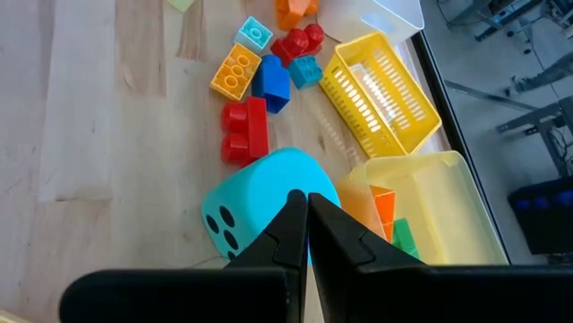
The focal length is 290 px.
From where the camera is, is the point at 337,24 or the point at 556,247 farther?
the point at 556,247

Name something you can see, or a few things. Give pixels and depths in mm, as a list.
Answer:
- teal die (260, 202): 190 mm

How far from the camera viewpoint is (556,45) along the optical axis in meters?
3.455

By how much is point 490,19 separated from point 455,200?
3567 mm

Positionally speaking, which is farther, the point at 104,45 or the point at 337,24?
the point at 337,24

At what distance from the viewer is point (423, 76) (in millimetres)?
529

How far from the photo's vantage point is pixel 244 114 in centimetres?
27.6

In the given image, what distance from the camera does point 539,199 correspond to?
2.020m

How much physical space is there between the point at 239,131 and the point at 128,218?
0.119 meters

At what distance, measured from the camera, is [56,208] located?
202 mm

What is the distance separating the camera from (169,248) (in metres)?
0.229

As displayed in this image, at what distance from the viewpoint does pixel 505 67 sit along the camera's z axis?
10.362 feet

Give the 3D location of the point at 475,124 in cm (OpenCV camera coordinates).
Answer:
(155.6, -30.4, 237.2)

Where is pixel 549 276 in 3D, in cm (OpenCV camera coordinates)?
(3.2, 1.4, 3.5)

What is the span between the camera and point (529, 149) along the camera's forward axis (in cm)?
268.2

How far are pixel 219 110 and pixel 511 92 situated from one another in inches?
144.64

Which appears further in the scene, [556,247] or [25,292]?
[556,247]

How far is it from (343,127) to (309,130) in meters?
0.056
